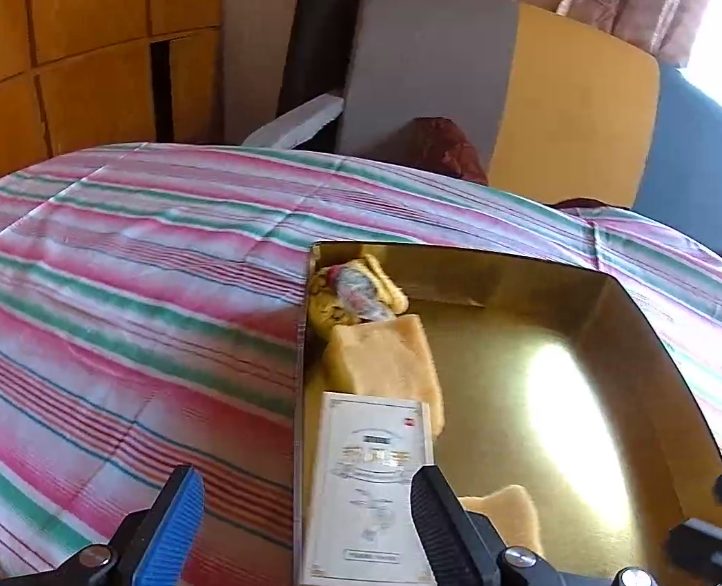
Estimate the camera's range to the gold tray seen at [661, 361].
10.5 inches

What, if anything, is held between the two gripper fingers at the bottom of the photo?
Nothing

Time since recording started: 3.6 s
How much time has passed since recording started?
3.6 s

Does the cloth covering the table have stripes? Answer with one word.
Yes

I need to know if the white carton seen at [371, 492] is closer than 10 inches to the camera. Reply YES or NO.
YES

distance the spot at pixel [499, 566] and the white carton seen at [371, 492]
3.8 inches

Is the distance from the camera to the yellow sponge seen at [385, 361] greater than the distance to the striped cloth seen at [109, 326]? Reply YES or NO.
NO

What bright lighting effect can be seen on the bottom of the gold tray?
A bright glare or reflection

